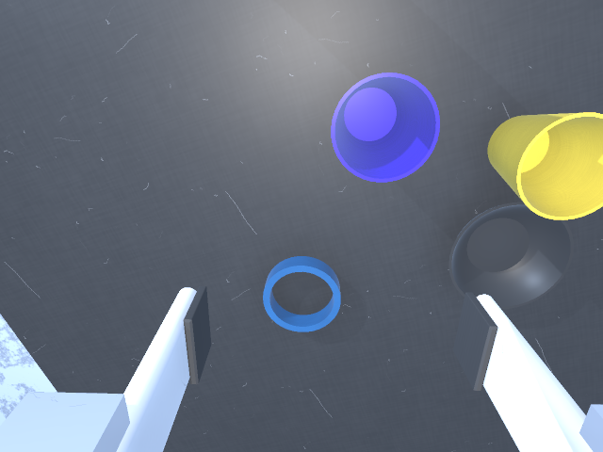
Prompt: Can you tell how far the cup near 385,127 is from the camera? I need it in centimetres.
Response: 40.1 centimeters

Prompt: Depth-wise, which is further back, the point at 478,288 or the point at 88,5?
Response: The point at 478,288

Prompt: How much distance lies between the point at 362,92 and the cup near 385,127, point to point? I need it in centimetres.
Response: 4.3 centimeters

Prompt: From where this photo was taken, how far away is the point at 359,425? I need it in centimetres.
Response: 56.6 centimeters

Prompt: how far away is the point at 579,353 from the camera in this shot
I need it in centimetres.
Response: 50.1 centimeters

